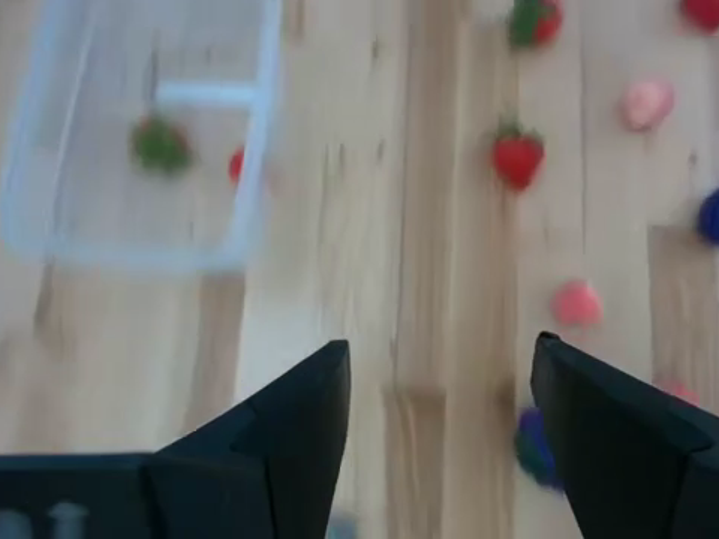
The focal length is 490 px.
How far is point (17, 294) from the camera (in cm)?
30.2
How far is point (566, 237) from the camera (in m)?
0.32
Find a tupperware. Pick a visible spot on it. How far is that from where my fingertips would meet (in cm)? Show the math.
Where the fingertips would meet: at (437, 359), depth ~ 11.0 cm
Tupperware: at (134, 150), depth ~ 32.0 cm
Ahead = object depth - fingertip depth = 32.0 - 11.0 = 21.0 cm
Right of the fingertips ~ -18.2 cm
Down from the fingertips ~ -10.1 cm
Distance = sqrt(ahead**2 + right**2 + down**2) = sqrt(21.0**2 + (-18.2)**2 + (-10.1)**2) = 29.6 cm
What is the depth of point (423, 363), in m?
0.30
